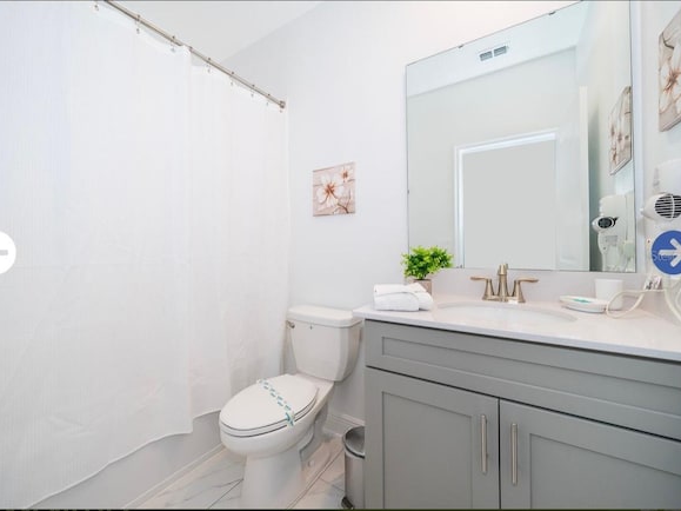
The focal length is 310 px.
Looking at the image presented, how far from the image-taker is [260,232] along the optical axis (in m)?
1.70

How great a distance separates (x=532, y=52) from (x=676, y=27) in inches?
17.0

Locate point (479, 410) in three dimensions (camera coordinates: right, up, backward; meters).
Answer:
(0.39, -0.44, -0.88)

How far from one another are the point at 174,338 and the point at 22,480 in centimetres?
56

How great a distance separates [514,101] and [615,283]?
808mm

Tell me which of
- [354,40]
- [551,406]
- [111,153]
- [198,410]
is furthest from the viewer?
[354,40]

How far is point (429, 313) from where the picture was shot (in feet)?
3.53

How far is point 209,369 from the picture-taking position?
1.39 m

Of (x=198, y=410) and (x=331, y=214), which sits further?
(x=331, y=214)

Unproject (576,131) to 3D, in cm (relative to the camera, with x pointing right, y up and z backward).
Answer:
(91, 48, -120)

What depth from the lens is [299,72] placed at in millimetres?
1863

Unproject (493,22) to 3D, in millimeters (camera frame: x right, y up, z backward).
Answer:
(657, 1001, -1332)

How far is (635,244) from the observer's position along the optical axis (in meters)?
1.11

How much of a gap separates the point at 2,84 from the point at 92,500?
139 centimetres

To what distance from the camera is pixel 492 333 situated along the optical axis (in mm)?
861

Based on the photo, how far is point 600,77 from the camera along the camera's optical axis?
118 centimetres

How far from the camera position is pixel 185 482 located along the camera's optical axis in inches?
45.4

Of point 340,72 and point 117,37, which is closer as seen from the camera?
point 117,37

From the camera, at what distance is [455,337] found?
3.03 ft

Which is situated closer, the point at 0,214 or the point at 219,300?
the point at 0,214

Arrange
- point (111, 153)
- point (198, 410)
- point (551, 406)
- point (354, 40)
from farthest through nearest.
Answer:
1. point (354, 40)
2. point (198, 410)
3. point (111, 153)
4. point (551, 406)

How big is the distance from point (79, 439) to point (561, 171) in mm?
2016

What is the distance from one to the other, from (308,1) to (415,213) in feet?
4.55
